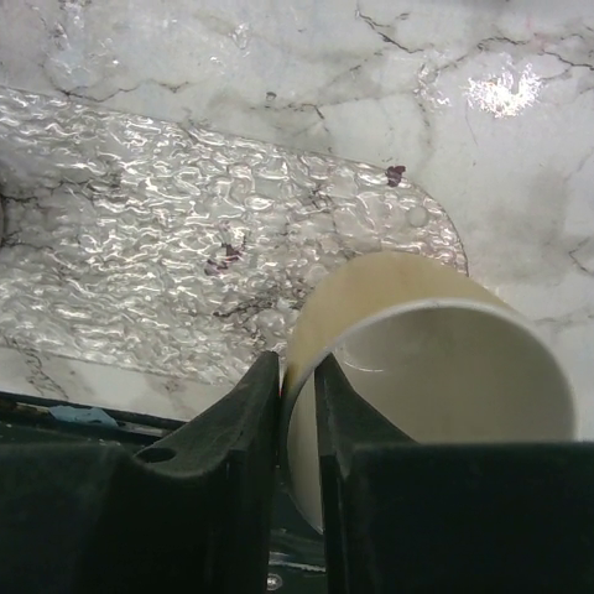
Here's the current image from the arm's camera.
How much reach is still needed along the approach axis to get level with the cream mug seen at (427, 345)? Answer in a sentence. To be level with the cream mug seen at (427, 345), the gripper must still advance 33 millimeters.
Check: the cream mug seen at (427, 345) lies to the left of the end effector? no
